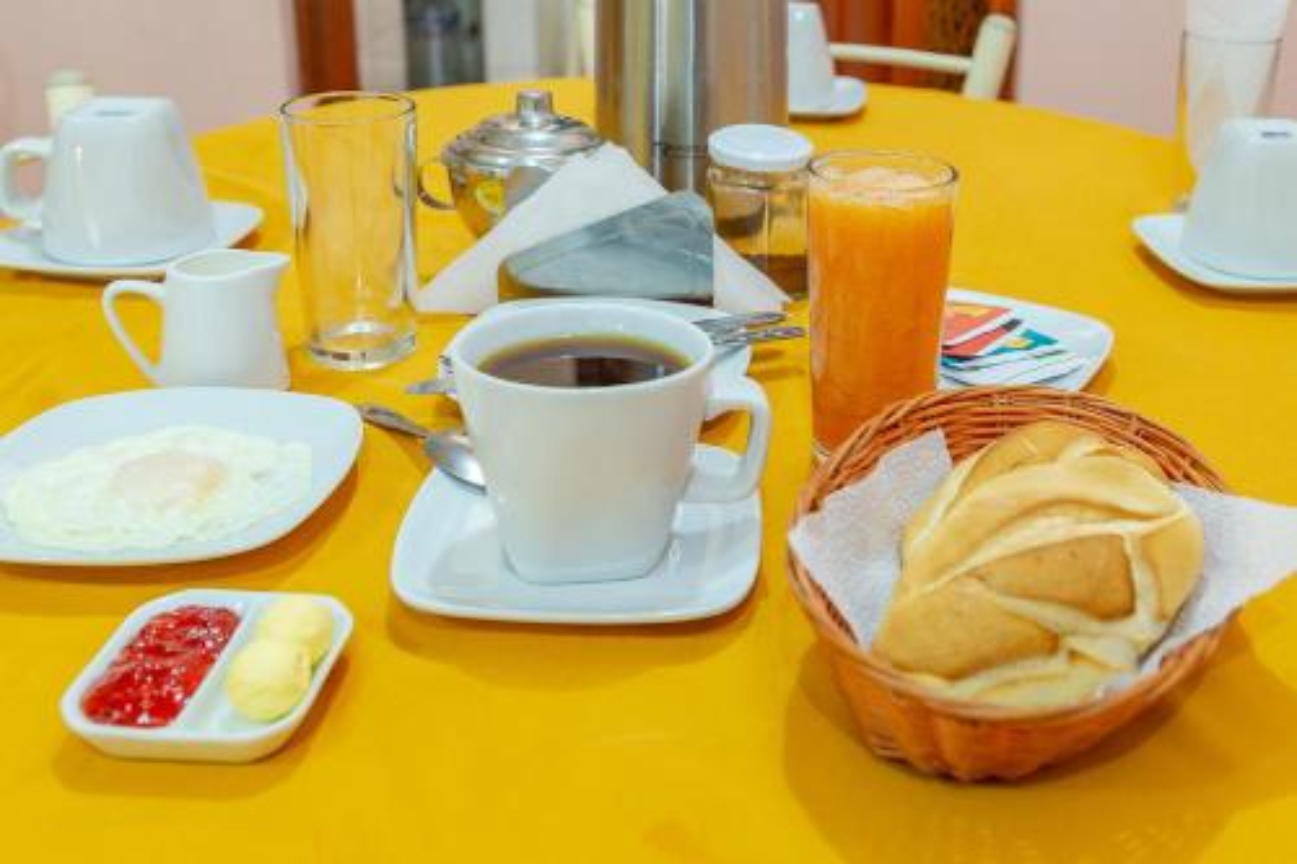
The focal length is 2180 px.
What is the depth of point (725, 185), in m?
1.20
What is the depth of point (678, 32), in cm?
127.2
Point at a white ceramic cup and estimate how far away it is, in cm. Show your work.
Position in the image: (597, 442)
Edges: (470, 432), (763, 460)
Span in the image = √((763 − 470)² + (460 − 432)²) = 294 px
Physical span ≈ 11.6 cm
Depth = focal length × physical span ÷ span in the image = 2180 × 11.6 ÷ 294 = 86.0 cm
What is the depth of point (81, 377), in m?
1.13
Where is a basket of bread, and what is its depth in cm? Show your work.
Position in the image: (1012, 579)
Edges: (878, 751), (1147, 424)
Span in the image = √((1147 − 878)² + (751 − 424)²) = 423 px
Physical span ≈ 14.8 cm
Depth = focal length × physical span ÷ span in the image = 2180 × 14.8 ÷ 423 = 76.3 cm
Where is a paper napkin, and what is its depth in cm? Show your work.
Position in the image: (571, 214)
Edges: (413, 294), (763, 273)
Span in the image = √((763 − 413)² + (294 − 273)²) = 351 px
Physical span ≈ 18.7 cm
Depth = focal length × physical span ÷ span in the image = 2180 × 18.7 ÷ 351 = 116.1 cm
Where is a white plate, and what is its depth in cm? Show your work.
Position in the image: (494, 592)
Edges: (392, 564), (758, 564)
Span in the image = 758 − 392 = 366 px
Physical span ≈ 14.9 cm
Depth = focal length × physical span ÷ span in the image = 2180 × 14.9 ÷ 366 = 88.7 cm
